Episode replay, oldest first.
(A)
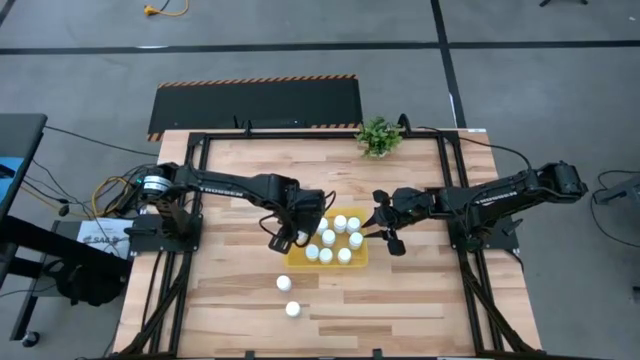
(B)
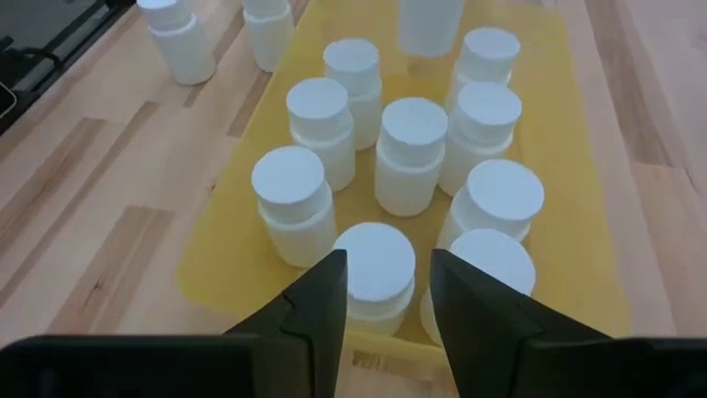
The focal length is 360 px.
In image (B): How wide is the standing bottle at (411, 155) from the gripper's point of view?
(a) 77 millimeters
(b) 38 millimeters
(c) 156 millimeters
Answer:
(b)
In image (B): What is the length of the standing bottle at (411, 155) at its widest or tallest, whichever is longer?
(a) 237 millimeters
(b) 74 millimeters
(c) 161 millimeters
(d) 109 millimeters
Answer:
(b)
